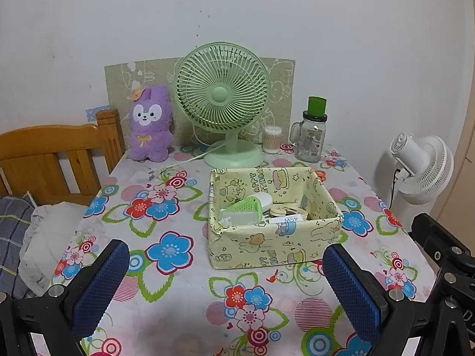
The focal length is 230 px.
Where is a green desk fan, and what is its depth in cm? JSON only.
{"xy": [222, 100], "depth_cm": 48.2}
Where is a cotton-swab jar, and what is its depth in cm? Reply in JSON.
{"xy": [272, 139], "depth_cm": 69.0}
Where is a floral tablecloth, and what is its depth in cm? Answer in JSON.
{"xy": [184, 308], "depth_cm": 29.1}
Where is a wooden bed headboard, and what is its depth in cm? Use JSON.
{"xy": [44, 157], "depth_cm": 70.6}
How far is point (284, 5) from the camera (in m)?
0.55
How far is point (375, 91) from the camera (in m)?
0.70
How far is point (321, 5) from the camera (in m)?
0.55
